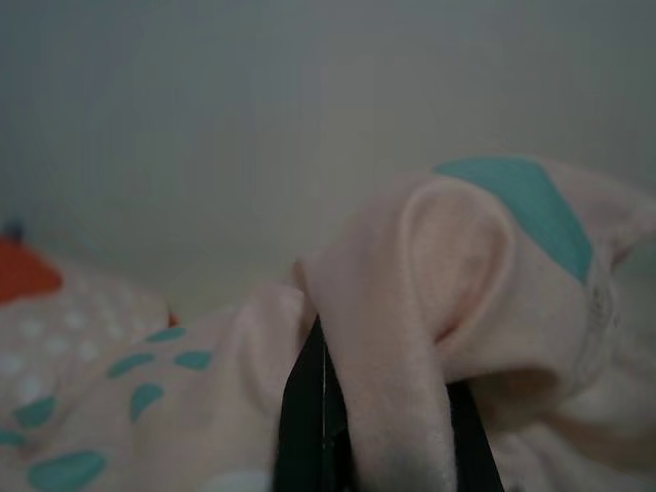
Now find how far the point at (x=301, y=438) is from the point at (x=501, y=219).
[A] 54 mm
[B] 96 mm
A
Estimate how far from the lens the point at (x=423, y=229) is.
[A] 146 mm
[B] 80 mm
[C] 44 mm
B
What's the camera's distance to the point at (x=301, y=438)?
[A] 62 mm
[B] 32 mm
A
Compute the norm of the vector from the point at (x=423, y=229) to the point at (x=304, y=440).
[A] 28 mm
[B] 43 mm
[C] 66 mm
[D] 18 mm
B
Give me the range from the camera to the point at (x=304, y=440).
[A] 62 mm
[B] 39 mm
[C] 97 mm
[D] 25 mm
A
